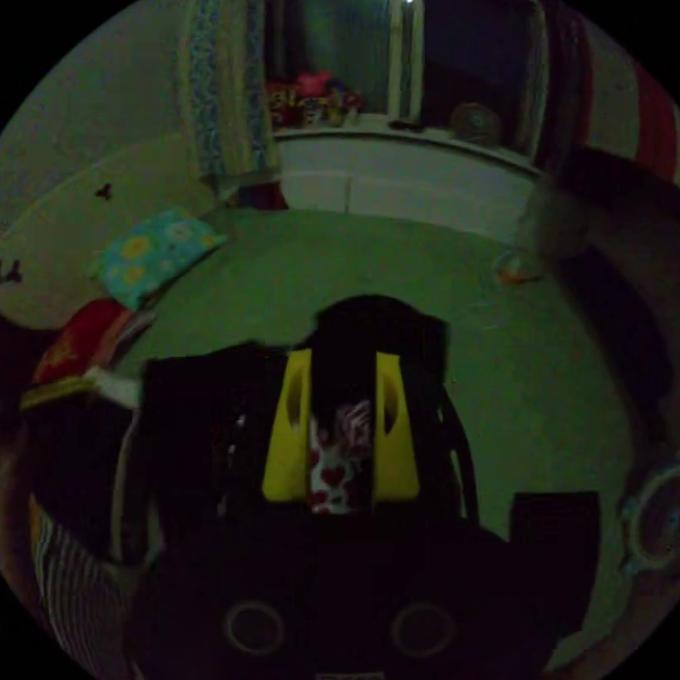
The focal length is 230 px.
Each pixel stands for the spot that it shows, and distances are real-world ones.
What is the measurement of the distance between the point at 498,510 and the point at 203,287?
44.04 inches

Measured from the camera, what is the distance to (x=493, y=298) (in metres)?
0.713

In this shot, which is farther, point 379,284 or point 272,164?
point 272,164

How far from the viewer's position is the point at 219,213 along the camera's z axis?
1561 mm

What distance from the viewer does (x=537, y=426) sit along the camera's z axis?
382 mm

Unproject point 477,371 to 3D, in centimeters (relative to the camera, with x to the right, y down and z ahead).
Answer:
(33.5, 6.9, 50.3)

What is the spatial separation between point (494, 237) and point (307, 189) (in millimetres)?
1227

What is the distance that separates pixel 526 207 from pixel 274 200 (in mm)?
1668

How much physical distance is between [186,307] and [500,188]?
1.758 m

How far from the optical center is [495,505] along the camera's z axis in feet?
0.948

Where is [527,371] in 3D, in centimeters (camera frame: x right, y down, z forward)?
(49.6, 7.0, 49.1)

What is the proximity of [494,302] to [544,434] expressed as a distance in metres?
0.482

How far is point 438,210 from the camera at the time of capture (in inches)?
50.02

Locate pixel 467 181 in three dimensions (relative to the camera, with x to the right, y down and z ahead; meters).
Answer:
(0.749, -0.977, 1.109)

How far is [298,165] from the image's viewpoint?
4.244ft

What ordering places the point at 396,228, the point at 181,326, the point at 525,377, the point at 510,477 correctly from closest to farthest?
the point at 510,477, the point at 525,377, the point at 181,326, the point at 396,228

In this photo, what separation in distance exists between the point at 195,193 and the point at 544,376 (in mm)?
2131

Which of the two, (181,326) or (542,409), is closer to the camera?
(542,409)

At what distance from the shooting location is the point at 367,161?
3.937 ft

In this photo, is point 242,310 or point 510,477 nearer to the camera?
point 510,477

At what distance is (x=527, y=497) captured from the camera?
11.06 inches

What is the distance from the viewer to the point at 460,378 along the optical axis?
1.612 feet

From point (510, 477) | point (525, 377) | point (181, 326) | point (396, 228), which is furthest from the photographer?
point (396, 228)
